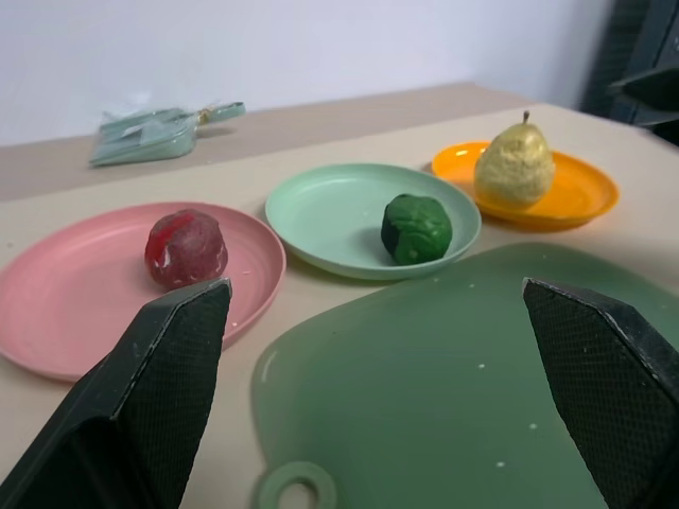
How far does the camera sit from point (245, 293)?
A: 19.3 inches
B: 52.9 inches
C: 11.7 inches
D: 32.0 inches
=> C: 11.7 inches
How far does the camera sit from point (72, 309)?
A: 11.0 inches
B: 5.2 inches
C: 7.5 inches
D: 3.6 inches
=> A: 11.0 inches
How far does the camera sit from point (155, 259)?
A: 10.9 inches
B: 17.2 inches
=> A: 10.9 inches
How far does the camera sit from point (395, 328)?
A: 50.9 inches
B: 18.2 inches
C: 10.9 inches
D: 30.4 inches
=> C: 10.9 inches
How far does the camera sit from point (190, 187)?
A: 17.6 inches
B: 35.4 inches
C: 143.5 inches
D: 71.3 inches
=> A: 17.6 inches
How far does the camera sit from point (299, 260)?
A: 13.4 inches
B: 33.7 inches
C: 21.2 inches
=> A: 13.4 inches
